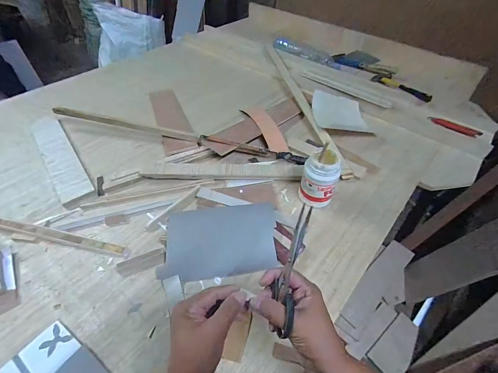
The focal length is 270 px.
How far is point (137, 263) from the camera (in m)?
0.518
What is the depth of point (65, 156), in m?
0.724
